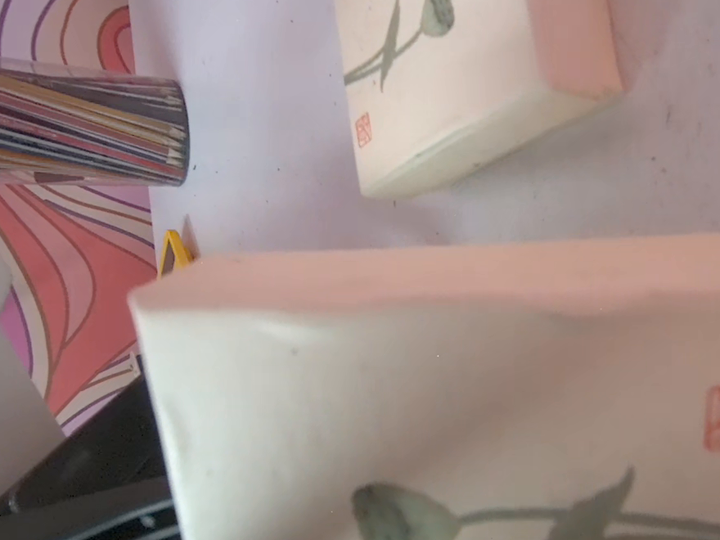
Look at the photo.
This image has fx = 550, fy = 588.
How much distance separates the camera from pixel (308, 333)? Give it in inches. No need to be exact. Around 3 inches.
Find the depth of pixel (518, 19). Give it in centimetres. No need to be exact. Around 13 centimetres.
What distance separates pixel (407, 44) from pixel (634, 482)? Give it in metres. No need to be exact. Around 0.14 metres.
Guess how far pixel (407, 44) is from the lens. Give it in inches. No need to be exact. Around 7 inches.
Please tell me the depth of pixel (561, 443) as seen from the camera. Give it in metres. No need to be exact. Around 0.06 metres.
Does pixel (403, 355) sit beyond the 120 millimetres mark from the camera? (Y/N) N.
